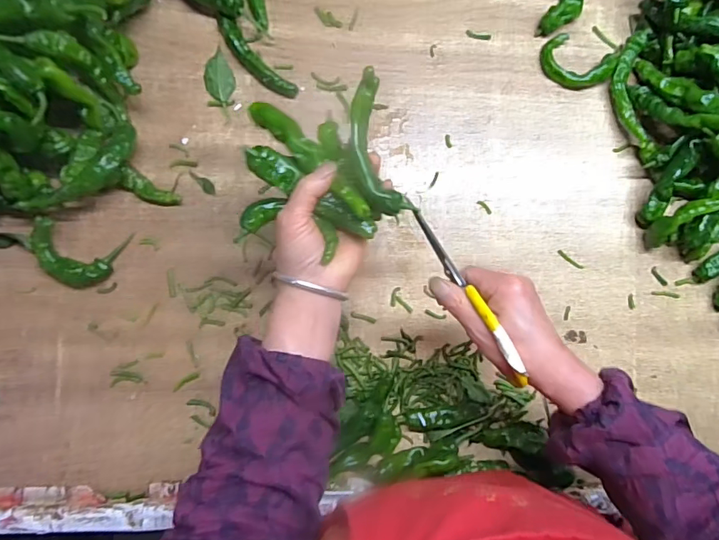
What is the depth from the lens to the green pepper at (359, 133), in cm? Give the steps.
Edges: (369, 68), (414, 214)
Real size parallel to the image plane: about 12.5 cm
Apparent size = sqrt((414 - 369)^2 + (214 - 68)^2) = 153 px
Focal length: about 480 px
Distance from the camera = focal length * real size / apparent size = 480 * 12.5 / 153 = 39.2 cm
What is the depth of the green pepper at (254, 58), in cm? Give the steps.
Edges: (217, 19), (292, 99)
Real size parallel to the image plane: about 11.7 cm
Apparent size = sqrt((292 - 217)^2 + (99 - 19)^2) = 110 px
Distance from the camera = focal length * real size / apparent size = 480 * 11.7 / 110 = 51.1 cm
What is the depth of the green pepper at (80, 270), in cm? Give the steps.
Edges: (26, 240), (116, 259)
Real size parallel to the image plane: about 9.2 cm
Apparent size = sqrt((116 - 26)^2 + (259 - 240)^2) = 92 px
Distance from the camera = focal length * real size / apparent size = 480 * 9.2 / 92 = 48.0 cm
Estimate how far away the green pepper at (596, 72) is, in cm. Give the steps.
Edges: (539, 55), (613, 73)
Real size parallel to the image plane: about 8.9 cm
Apparent size = sqrt((613 - 539)^2 + (73 - 55)^2) = 76 px
Distance from the camera = focal length * real size / apparent size = 480 * 8.9 / 76 = 56.2 cm
